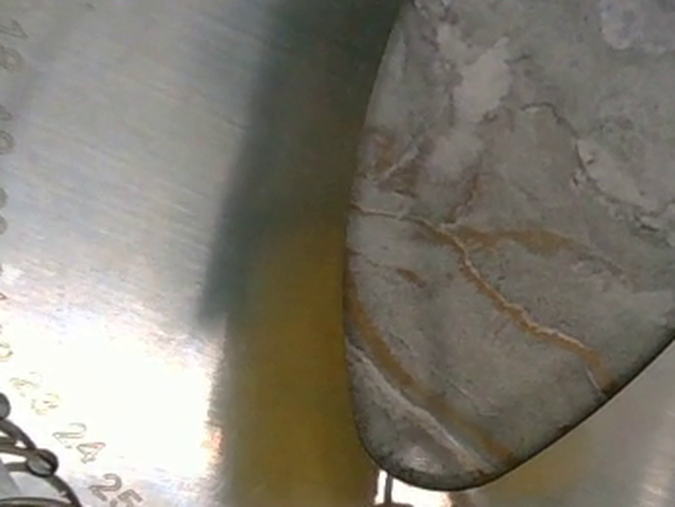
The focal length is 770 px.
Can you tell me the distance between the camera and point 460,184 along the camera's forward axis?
92 millimetres

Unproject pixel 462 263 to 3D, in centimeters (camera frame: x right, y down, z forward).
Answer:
(1.6, 0.1, 9.5)

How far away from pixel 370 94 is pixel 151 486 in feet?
0.200

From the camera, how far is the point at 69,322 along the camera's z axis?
101 millimetres

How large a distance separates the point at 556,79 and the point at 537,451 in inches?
1.95

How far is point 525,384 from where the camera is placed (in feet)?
0.324

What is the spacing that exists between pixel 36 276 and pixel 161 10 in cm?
3.6

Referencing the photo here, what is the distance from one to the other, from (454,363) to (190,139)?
43 mm

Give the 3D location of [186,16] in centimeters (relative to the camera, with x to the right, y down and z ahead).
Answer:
(-1.7, -2.7, 8.9)

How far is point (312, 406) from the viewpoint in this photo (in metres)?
0.102

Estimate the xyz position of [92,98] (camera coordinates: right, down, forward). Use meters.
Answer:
(-0.028, -0.018, 0.093)

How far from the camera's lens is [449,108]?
0.294 ft

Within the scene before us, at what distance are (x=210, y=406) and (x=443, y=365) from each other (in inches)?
1.23

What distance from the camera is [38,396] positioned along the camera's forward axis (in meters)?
0.105

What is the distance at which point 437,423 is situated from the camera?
10.1cm

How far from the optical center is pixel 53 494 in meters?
0.109

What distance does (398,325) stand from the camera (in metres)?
0.098
